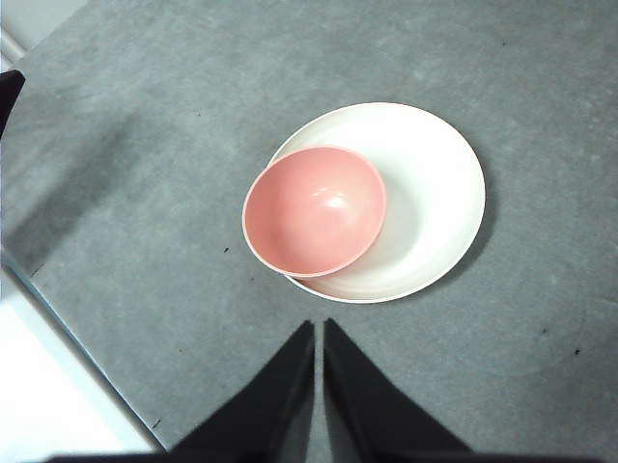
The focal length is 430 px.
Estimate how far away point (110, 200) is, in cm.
48.0
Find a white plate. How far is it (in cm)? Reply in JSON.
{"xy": [428, 166], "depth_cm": 40.1}
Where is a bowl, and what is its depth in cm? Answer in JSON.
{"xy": [314, 209], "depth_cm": 40.6}
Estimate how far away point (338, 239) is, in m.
0.391
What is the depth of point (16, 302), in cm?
44.5
